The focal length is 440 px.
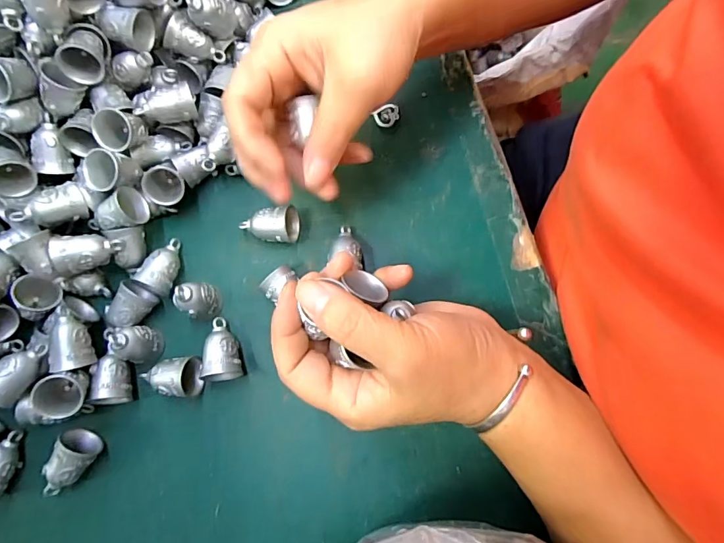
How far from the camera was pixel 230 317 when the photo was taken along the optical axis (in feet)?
0.934

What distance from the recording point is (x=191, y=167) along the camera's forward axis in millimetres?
290

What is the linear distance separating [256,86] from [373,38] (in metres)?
0.061

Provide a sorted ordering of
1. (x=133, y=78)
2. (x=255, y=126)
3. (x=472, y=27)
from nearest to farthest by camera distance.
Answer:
(x=255, y=126) < (x=472, y=27) < (x=133, y=78)

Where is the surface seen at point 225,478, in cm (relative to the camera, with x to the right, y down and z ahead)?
(-8.2, 12.5, 26.2)

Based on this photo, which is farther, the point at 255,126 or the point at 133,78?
the point at 133,78

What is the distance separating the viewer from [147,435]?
267 mm

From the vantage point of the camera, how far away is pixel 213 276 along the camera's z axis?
0.292m

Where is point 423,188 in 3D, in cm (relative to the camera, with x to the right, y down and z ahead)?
(4.2, -5.7, 29.6)

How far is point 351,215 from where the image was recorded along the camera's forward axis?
0.971 ft

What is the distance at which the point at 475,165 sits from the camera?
29.7 centimetres

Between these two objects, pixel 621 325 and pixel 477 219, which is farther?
pixel 477 219

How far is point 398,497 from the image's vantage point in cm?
25.4

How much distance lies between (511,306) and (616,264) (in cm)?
8.7

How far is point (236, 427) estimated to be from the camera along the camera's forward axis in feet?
0.882

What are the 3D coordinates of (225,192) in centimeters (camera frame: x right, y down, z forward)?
(-9.4, -5.5, 30.2)

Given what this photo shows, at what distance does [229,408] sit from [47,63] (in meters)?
0.240

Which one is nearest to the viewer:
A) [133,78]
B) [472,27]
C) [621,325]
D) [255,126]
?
[621,325]

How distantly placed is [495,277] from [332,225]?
0.111 metres

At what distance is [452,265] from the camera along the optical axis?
27.9 cm

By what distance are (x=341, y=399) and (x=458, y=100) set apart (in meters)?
0.230

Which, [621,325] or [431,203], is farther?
[431,203]
